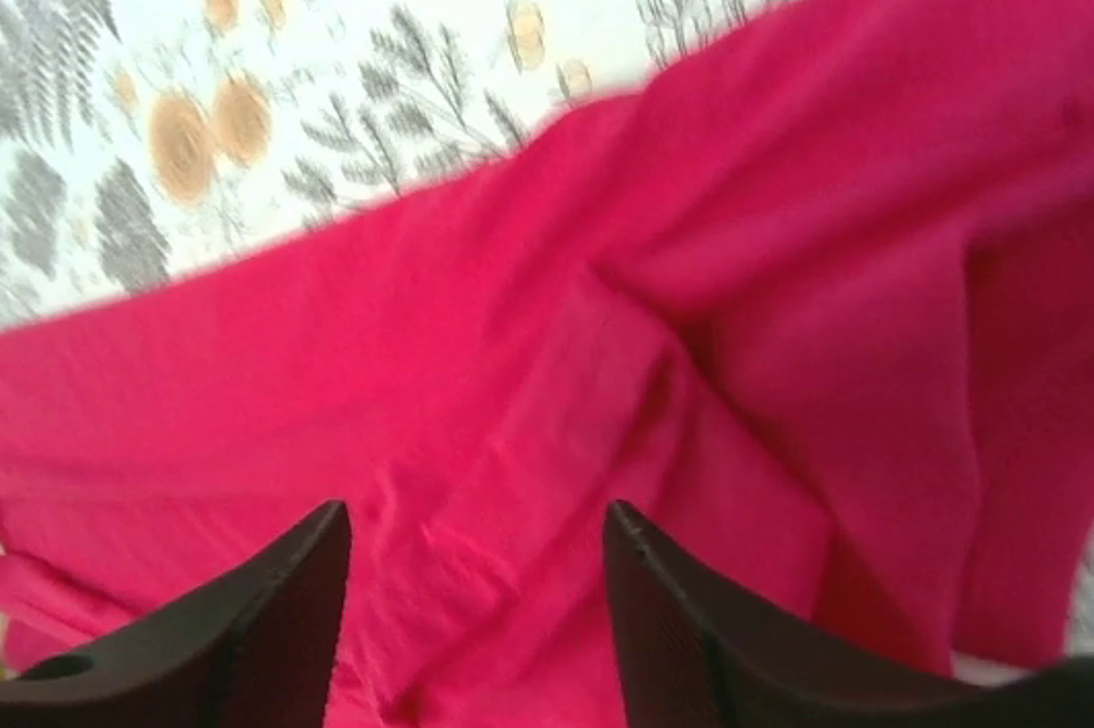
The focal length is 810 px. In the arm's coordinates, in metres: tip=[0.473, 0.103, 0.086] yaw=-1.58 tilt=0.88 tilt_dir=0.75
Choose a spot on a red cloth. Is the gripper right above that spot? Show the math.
Red cloth: at (794, 297)
Going straight down, the gripper lands at: (628, 445)
Error right in the picture ≈ 0.036 m
Error up in the picture ≈ 0.038 m
Picture right, in the arm's axes = (cos(yaw), sin(yaw)) = (cos(-1.58), sin(-1.58)) = (-0.009, -1.000)
Picture up, in the arm's axes = (-sin(yaw), cos(yaw)) = (1.000, -0.009)
Move = error right × picture right + error up × picture up = 0.036 × (-0.009, -1.000) + 0.038 × (1.000, -0.009) = (0.038, -0.036) m
Target = tip + move = (0.473, 0.103) + (0.038, -0.036) = (0.511, 0.067) m
Distance to move = √(0.038² + (-0.036)²) = 0.052 m
Lined up (within 0.02 m)? 0.052 ≥ 0.02, so no
